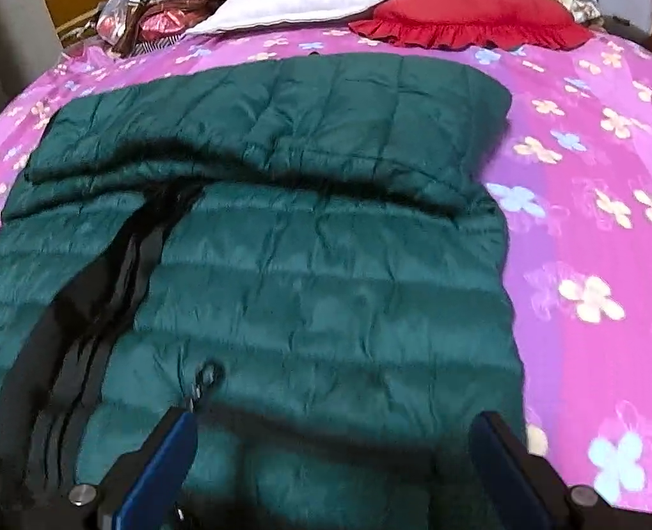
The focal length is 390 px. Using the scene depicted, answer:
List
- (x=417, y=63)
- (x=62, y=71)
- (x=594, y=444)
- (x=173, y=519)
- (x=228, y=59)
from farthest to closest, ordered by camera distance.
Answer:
1. (x=62, y=71)
2. (x=228, y=59)
3. (x=417, y=63)
4. (x=594, y=444)
5. (x=173, y=519)

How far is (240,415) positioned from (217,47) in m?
0.680

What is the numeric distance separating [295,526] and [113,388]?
10.9 cm

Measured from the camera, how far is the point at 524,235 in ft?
0.786

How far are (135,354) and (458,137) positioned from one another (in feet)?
0.731

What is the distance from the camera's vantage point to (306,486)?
131mm

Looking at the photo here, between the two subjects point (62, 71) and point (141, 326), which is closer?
point (141, 326)

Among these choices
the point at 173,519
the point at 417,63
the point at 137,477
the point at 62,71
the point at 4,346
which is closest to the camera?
the point at 137,477

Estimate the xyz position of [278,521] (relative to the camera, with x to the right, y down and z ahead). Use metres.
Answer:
(-0.018, 0.094, 0.122)

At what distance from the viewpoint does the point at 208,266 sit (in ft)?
0.708

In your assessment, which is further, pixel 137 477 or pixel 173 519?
pixel 173 519

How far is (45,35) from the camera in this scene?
1.140 meters

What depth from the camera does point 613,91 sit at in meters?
0.394

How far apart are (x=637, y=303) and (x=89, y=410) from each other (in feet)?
1.056

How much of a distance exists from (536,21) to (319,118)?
0.542 metres

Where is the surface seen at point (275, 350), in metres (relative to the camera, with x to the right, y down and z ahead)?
(-0.023, 0.039, 0.174)

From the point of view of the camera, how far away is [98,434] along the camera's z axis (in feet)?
0.482

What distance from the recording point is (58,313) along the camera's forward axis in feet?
0.624

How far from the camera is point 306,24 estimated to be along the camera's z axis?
643 millimetres

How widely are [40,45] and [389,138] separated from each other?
1.859 m

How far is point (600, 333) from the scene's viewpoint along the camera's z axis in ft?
0.605

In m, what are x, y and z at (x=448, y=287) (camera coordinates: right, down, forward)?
(0.061, 0.011, 0.189)

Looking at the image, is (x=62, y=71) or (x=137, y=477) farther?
(x=62, y=71)
